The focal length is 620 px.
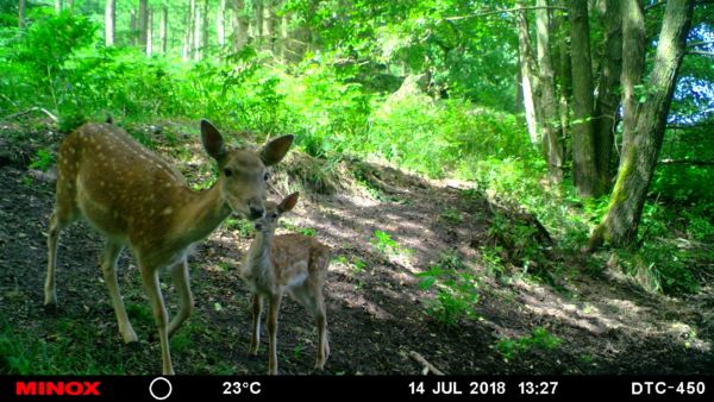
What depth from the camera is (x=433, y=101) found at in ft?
56.0

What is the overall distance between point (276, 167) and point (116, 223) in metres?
4.20

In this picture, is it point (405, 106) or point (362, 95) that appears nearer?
point (362, 95)

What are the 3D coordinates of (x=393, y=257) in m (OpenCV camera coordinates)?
(0.46, 0.72, 7.90)

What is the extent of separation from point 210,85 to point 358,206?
10.9ft

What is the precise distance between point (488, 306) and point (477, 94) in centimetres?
1612

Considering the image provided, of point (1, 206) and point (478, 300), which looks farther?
point (478, 300)

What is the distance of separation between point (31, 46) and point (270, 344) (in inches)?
224

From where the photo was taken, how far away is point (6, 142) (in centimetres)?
715

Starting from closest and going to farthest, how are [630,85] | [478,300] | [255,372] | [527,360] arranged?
1. [255,372]
2. [527,360]
3. [478,300]
4. [630,85]

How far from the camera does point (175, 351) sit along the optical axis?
4.44 metres

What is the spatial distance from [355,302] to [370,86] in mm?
14896

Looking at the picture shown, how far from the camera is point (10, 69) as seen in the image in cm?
859

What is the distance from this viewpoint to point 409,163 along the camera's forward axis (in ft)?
40.2

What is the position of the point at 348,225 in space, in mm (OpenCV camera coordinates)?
(-122, 333, 8484)

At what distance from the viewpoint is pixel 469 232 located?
9211 mm

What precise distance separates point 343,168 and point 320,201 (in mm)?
1242

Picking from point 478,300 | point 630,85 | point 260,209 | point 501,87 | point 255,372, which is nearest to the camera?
point 260,209

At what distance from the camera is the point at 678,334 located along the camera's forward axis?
7.37 m

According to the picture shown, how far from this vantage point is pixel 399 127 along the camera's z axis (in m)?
13.1

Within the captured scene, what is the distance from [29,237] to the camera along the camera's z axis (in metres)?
5.66

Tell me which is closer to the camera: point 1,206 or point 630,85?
point 1,206

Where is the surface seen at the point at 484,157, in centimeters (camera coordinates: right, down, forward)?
(289, -98, 1405)
